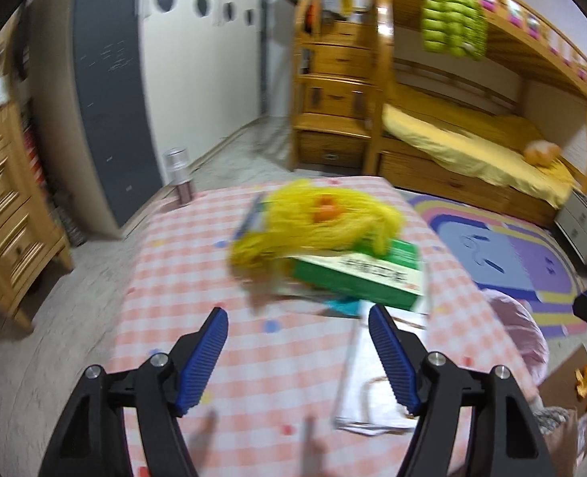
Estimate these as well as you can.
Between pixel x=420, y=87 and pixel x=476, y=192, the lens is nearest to pixel x=476, y=192.
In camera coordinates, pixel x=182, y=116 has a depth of 1.192 metres.
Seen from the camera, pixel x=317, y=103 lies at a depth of 1.450 metres.
